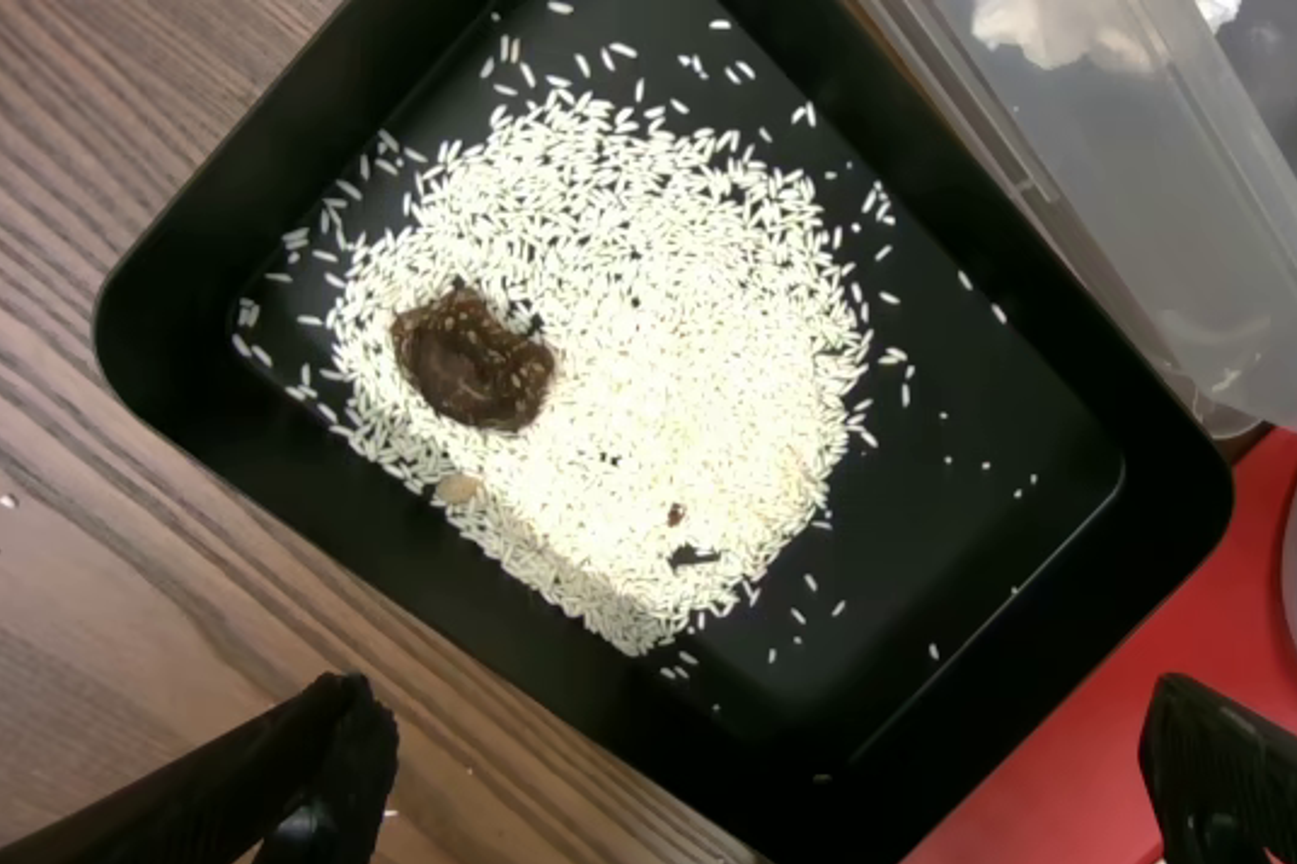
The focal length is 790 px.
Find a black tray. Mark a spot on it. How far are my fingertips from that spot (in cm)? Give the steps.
Where the fingertips would meet: at (761, 717), depth ≈ 9.5 cm
Black tray: at (855, 734), depth ≈ 28.3 cm
Ahead = object depth − fingertip depth = 28.3 − 9.5 = 18.8 cm
Right of the fingertips ≈ 3.2 cm
Down from the fingertips ≈ 7.3 cm
Distance = √(ahead² + right² + down²) = √(18.8² + 3.2² + 7.3²) = 20.4 cm
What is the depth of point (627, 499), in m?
0.245
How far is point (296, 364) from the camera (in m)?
0.222
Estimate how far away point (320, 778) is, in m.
0.081
